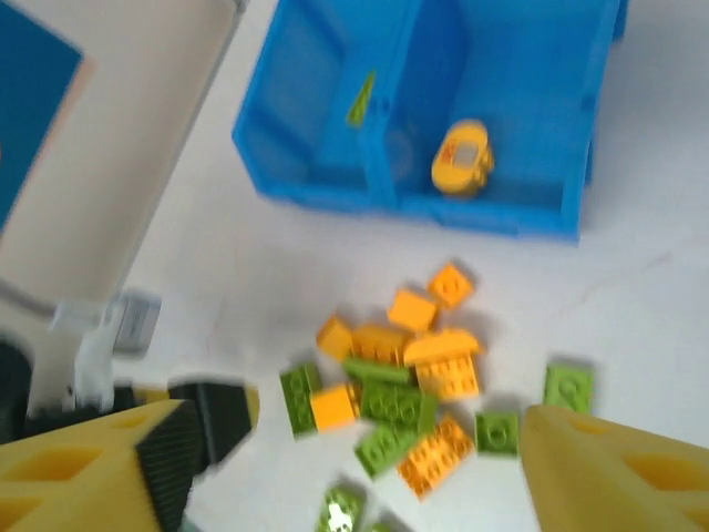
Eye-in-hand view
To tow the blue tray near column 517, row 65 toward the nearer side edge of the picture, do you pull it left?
no
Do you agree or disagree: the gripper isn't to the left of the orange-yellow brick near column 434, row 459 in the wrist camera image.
disagree
